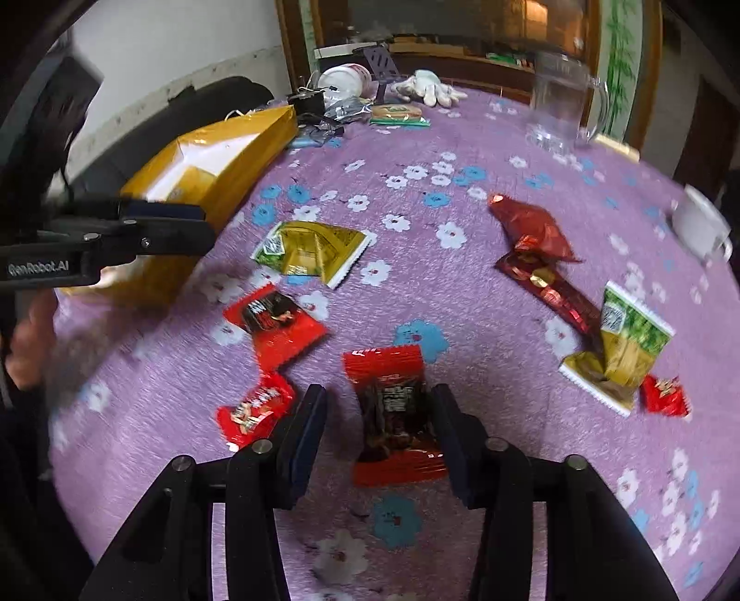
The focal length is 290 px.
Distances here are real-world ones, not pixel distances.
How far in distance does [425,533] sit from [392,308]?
11.6 centimetres

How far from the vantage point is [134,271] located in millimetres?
136

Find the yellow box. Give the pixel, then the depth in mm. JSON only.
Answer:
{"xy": [218, 162], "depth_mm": 306}

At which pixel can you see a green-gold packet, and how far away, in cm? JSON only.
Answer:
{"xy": [315, 250], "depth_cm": 16.7}

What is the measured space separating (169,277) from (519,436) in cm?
23.1

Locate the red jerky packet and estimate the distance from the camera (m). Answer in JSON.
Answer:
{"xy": [393, 412], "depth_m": 0.112}

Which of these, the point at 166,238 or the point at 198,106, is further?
the point at 198,106

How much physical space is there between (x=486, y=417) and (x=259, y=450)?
98 millimetres

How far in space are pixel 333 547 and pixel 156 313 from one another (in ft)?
0.64

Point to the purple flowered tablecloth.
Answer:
(486, 194)

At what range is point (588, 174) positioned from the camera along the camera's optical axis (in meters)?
0.26

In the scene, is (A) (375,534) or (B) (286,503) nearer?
(B) (286,503)

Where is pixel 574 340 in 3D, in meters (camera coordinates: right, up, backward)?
(0.114, -0.012, -0.137)

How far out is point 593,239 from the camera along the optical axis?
7.34 inches

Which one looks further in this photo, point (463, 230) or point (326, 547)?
point (463, 230)

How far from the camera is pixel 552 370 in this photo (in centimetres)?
12.8

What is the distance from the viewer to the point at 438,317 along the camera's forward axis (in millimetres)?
153

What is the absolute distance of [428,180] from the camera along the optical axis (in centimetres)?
23.3

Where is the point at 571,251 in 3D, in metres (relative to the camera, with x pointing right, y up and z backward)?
(0.123, 0.043, -0.147)

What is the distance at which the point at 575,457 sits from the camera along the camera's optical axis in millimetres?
63

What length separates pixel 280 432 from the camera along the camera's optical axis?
0.275ft
